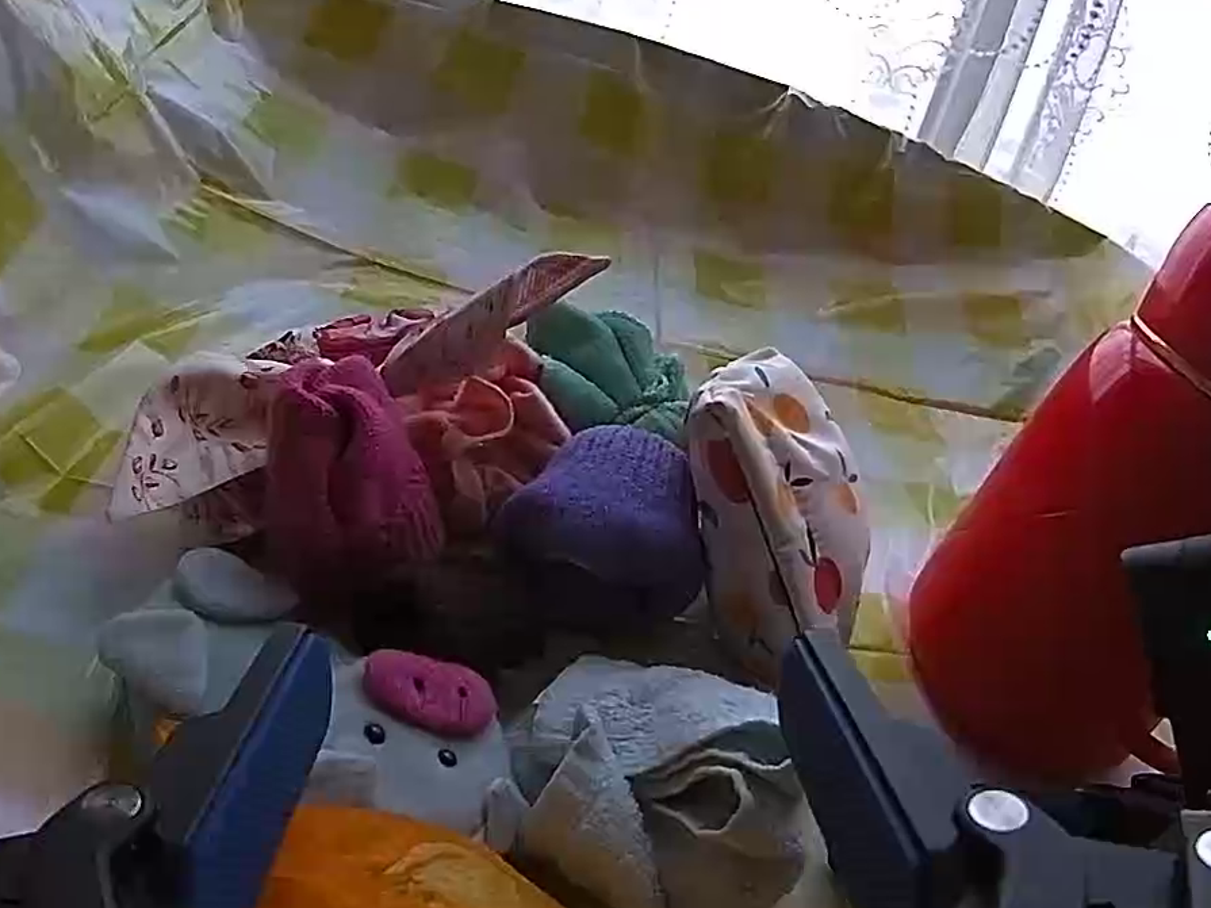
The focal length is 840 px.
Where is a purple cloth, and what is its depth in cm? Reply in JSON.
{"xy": [605, 536], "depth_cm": 26.7}
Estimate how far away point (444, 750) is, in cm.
20.8
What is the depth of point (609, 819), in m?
0.20
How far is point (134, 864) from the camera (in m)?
0.07
